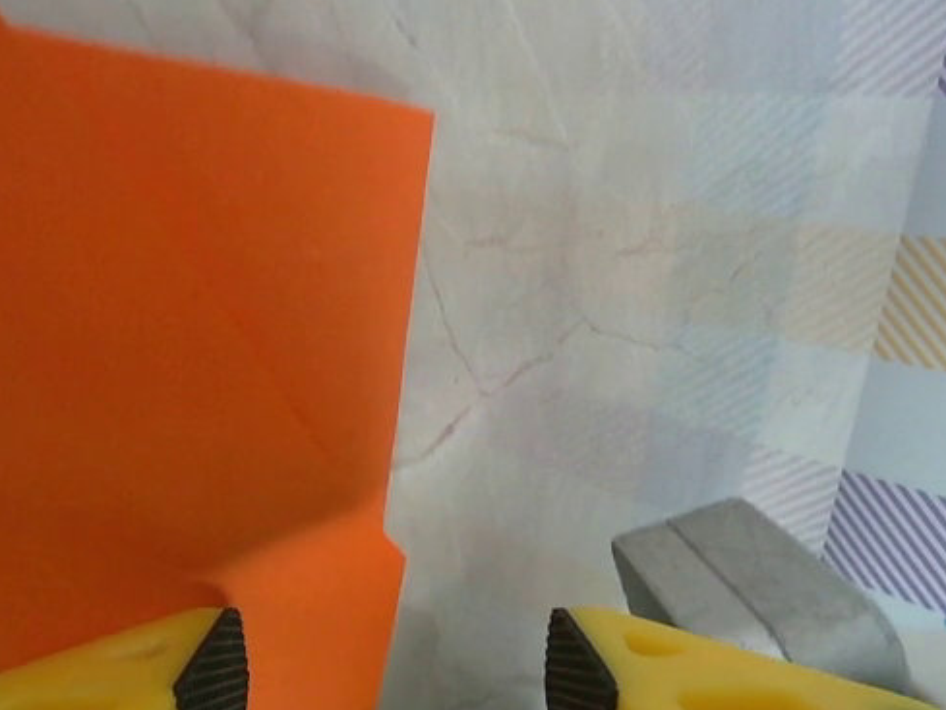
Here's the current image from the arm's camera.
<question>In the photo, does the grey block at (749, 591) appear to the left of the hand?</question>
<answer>no</answer>
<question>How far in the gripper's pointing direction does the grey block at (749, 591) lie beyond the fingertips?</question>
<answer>1.1 centimeters</answer>
